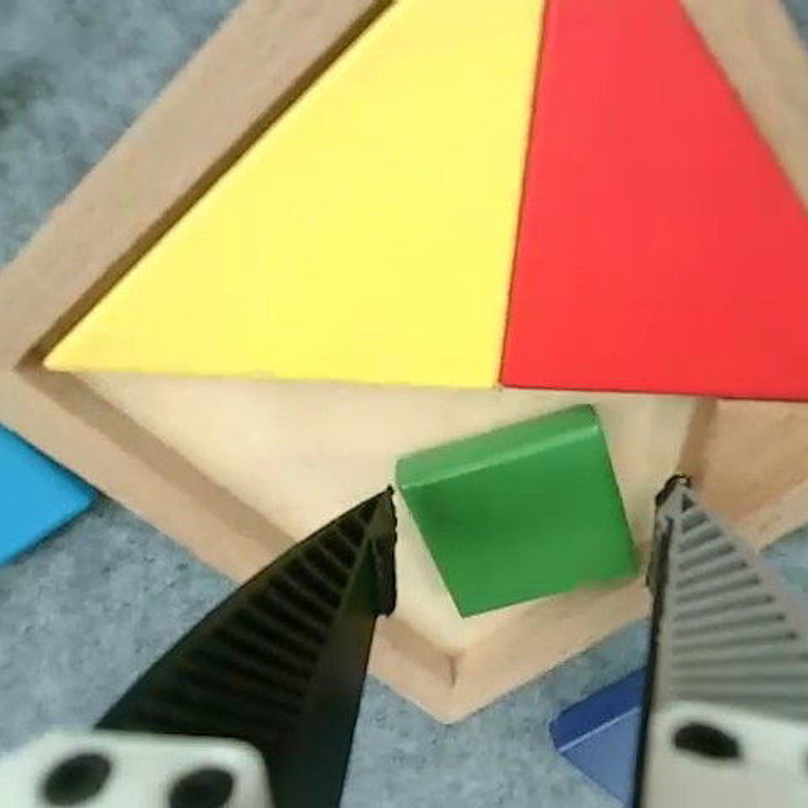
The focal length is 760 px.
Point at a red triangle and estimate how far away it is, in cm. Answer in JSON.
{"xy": [679, 270], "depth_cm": 10.8}
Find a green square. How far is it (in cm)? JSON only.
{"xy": [517, 509], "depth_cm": 12.9}
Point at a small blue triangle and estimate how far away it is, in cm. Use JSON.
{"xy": [9, 495], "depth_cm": 12.6}
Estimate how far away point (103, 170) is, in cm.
9.9
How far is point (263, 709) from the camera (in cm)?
8.4
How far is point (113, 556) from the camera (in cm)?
14.6
